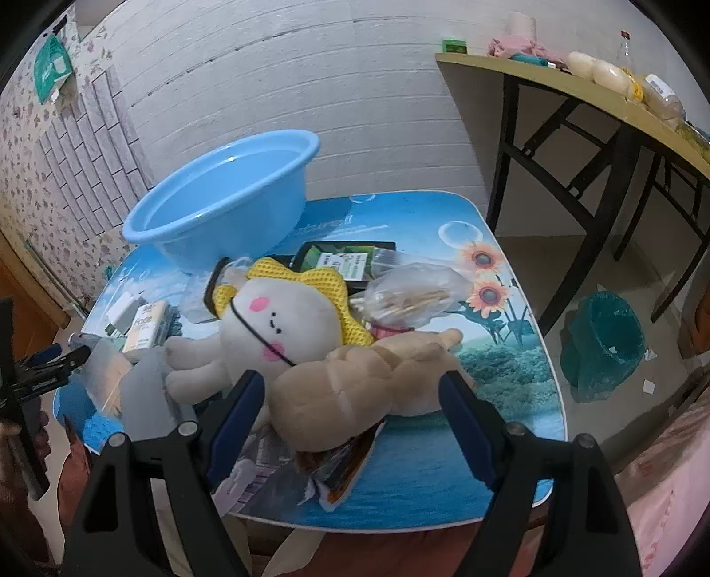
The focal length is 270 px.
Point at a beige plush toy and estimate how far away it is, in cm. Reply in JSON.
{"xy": [321, 403], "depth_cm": 11.2}
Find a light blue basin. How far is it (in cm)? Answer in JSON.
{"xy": [235, 201], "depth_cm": 19.0}
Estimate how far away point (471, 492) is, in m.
0.119
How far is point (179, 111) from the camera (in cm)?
52.0
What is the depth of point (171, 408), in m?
0.138
